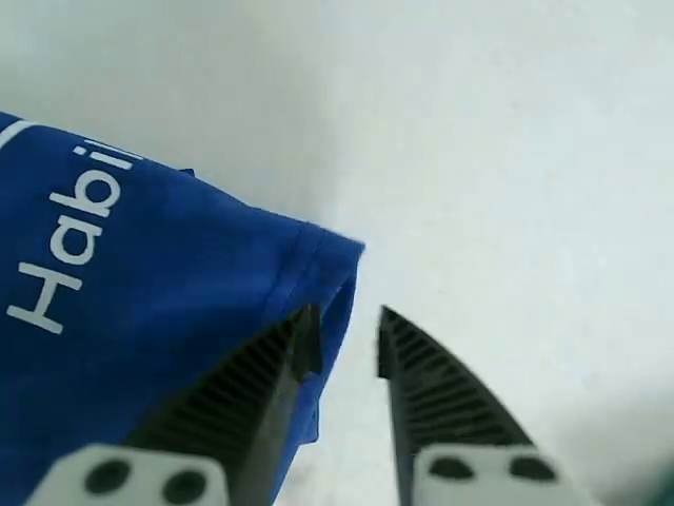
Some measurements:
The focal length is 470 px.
<question>If you measured straight from point column 573, row 219 to point column 286, row 348 with a ruler, what would you get? No need to be exact.</question>
<answer>About 13 cm.</answer>
<question>If you measured straight from point column 318, row 197 to point column 311, row 325 with a ruler, what would you get? No need to be exact.</question>
<answer>About 7 cm.</answer>
<question>If you measured straight from point column 550, row 125 to point column 641, row 261 with a ruler, what would you get? No need to be exact.</question>
<answer>About 6 cm.</answer>
<question>What's the distance from my viewpoint to point column 641, row 261? No need to be exact.</question>
<answer>It's 18 cm away.</answer>
<question>depth check: point column 286, row 348 vs point column 573, row 219, which is farther</question>
<answer>I think point column 573, row 219.</answer>
